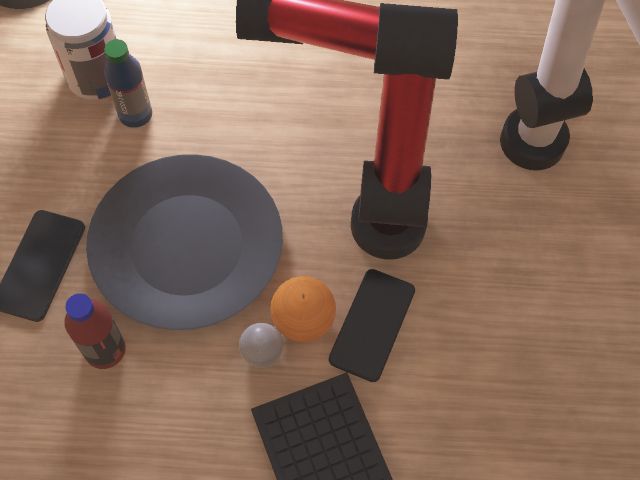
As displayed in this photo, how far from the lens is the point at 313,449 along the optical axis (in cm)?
108.4

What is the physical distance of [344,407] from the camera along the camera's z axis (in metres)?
1.11

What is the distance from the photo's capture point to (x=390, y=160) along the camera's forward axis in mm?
1086

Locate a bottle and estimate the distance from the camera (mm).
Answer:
(94,331), 1041 mm

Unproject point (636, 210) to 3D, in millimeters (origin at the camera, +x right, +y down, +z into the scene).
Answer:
(447, -42, 1257)

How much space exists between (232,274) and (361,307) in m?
0.18

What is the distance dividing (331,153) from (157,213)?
0.864 ft

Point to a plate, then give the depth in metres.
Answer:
(184, 242), 1.217 metres

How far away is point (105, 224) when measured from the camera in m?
1.21

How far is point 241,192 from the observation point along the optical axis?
124.3 cm

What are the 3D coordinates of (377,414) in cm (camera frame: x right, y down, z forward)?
(7.2, 22.0, 112.2)

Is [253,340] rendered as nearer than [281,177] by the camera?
Yes

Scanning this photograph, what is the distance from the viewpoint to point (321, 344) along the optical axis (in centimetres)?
116.1

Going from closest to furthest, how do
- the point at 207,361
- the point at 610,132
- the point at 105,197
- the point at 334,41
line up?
the point at 334,41, the point at 207,361, the point at 105,197, the point at 610,132

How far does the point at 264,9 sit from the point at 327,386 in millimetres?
483

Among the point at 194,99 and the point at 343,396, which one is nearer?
the point at 343,396

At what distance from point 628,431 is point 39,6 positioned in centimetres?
106.4

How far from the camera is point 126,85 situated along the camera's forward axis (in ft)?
3.97

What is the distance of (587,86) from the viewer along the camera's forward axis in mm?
1164
